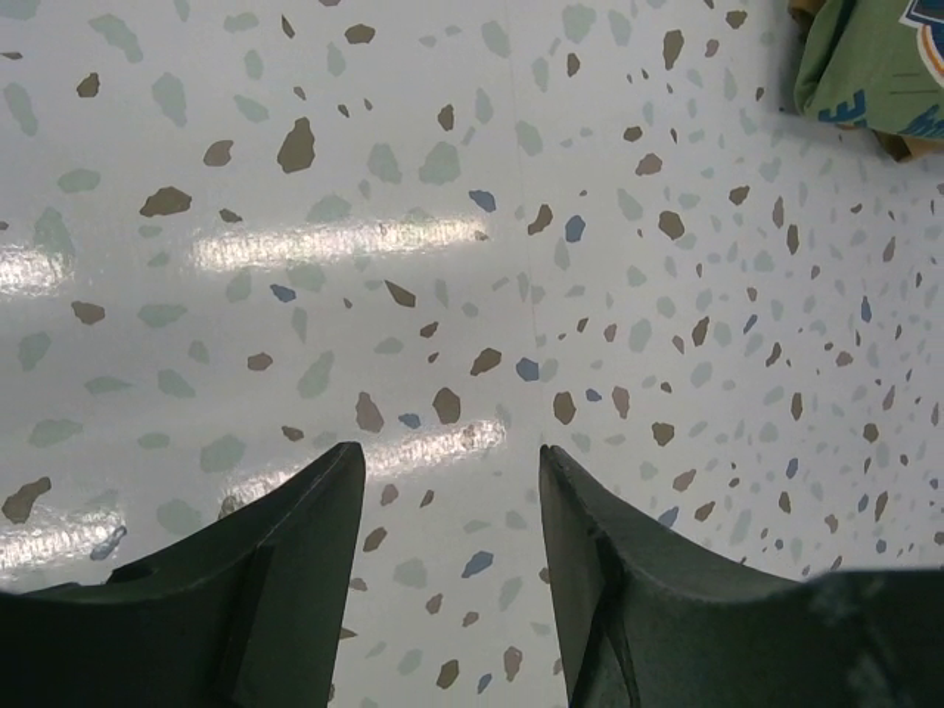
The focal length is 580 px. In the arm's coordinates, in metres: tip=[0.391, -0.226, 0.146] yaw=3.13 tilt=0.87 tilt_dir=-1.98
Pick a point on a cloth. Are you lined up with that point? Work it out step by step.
Cloth: pixel (873, 55)
Spot straight below the gripper: (341, 394)
Error right in the image ≈ 0.296 m
Error up in the image ≈ 0.191 m
Image right, in the arm's axes = (cos(yaw), sin(yaw)) = (cos(3.13), sin(3.13)) = (-1.000, 0.012)
Image up, in the arm's axes = (-sin(yaw), cos(yaw)) = (-0.012, -1.000)
Move = error right × image right + error up × image up = 0.296 × (-1.000, 0.012) + 0.191 × (-0.012, -1.000) = (-0.298, -0.187) m
New position = tip + move = (0.391, -0.226) + (-0.298, -0.187) = (0.093, -0.413) m
Length of the move = √((-0.298)² + (-0.187)²) = 0.352 m
Lined up (within 0.02 m)? 0.352 ≥ 0.02, so no
